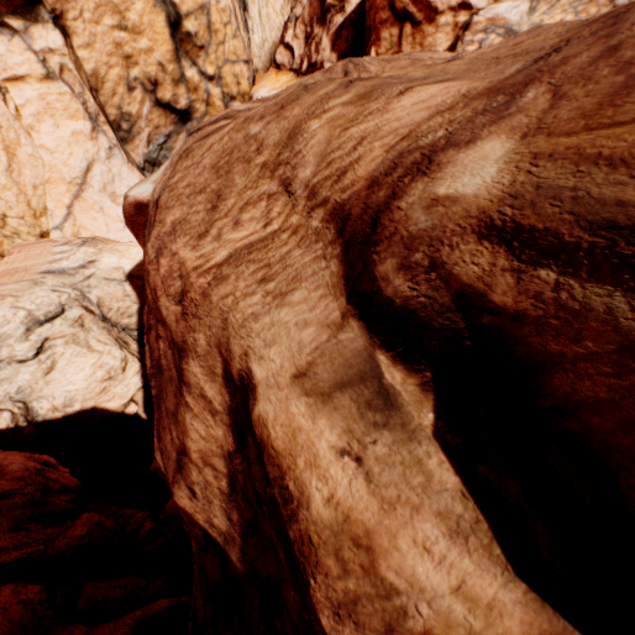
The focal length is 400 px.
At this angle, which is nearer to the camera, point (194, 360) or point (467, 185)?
point (467, 185)

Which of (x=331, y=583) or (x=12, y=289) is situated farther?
(x=12, y=289)

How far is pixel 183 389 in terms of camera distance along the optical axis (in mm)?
5949

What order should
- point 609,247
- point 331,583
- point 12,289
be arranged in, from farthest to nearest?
point 12,289 → point 331,583 → point 609,247

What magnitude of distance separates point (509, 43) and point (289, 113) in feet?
12.5

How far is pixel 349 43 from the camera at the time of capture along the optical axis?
2580 cm

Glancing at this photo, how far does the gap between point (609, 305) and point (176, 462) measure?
644 cm

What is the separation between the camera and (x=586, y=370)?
8.75 ft

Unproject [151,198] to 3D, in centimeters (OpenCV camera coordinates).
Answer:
(-311, -223, 706)

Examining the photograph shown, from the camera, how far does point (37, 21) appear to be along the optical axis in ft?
56.2

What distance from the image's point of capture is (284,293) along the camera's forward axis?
4.66 meters

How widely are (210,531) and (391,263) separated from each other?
18.8 feet

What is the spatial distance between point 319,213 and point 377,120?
54.1 inches

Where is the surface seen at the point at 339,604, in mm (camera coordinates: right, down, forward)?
(161, 2347, 3355)

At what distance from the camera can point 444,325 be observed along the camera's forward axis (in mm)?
3515

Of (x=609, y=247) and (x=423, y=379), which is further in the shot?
(x=423, y=379)

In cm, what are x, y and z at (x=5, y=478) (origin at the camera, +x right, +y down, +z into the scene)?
(-779, 401, 940)

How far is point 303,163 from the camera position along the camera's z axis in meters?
5.17

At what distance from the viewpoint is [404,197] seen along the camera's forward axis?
395 centimetres

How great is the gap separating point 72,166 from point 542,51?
65.6 feet

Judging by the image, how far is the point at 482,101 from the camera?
14.9ft

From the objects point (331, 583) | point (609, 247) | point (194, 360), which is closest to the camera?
point (609, 247)

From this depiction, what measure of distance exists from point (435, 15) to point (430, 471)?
25.0 metres
